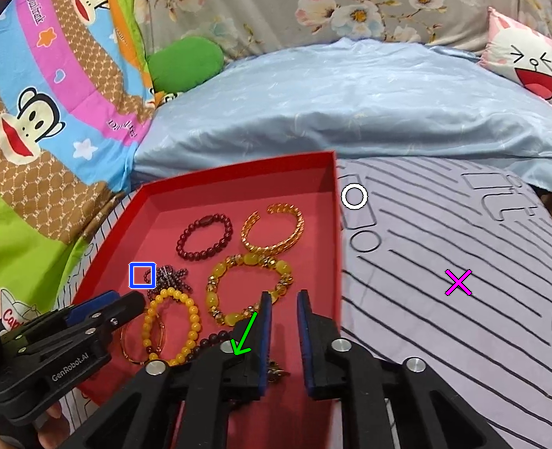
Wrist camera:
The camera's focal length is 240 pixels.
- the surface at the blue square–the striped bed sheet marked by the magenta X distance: 29.9 centimetres
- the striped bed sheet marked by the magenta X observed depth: 14.1 centimetres
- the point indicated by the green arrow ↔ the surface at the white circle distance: 19.9 centimetres
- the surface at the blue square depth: 23.4 centimetres
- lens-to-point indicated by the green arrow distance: 7.2 centimetres
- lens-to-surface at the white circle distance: 23.4 centimetres
